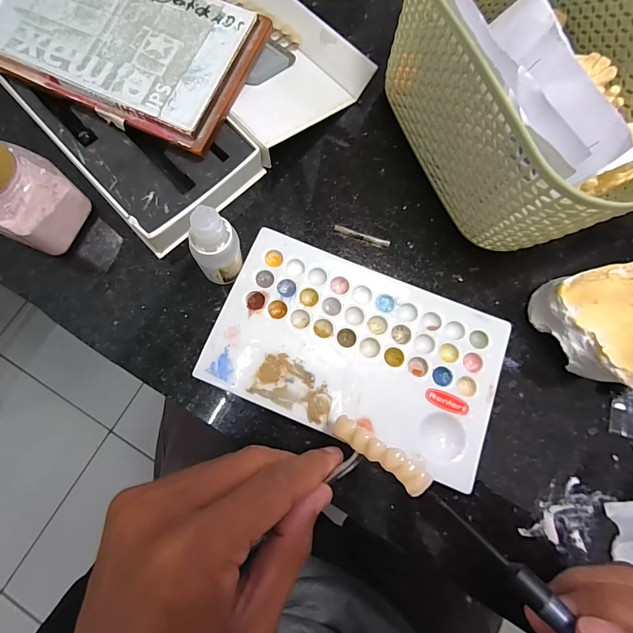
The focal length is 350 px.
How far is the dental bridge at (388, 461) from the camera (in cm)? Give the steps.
Endpoints: (337, 418), (428, 488)
True size ≈ 5.1 cm
Size in the image = √((428 − 337)² + (488 − 418)²) = 115 px
Distance = focal length × true size ÷ size in the image = 350 × 5.1 ÷ 115 = 15.5 cm
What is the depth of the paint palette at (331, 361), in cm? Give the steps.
Endpoints: (218, 313), (490, 420)
True size ≈ 16.5 cm
Size in the image = √((490 − 218)² + (420 − 313)²) = 292 px
Distance = focal length × true size ÷ size in the image = 350 × 16.5 ÷ 292 = 19.8 cm
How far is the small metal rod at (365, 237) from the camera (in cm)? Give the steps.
Endpoints: (333, 228), (389, 246)
True size ≈ 3.7 cm
Size in the image = √((389 − 333)² + (246 − 228)²) = 59 px
Distance = focal length × true size ÷ size in the image = 350 × 3.7 ÷ 59 = 21.9 cm
